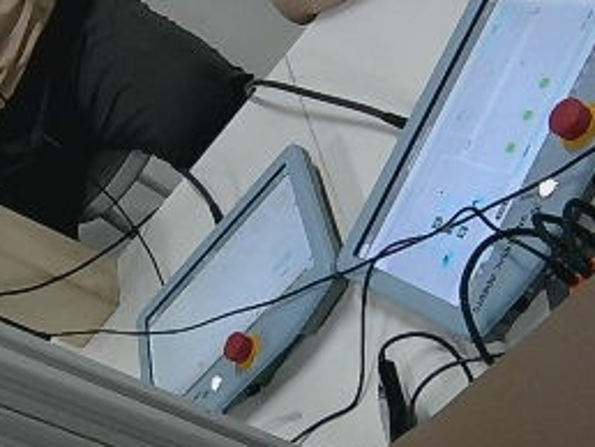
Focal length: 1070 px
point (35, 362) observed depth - 55.2cm.
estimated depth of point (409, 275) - 86.4cm.
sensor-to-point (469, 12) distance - 94.8cm.
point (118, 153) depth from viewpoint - 167.7cm.
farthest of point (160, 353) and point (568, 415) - Point (160, 353).
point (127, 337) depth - 129.6cm.
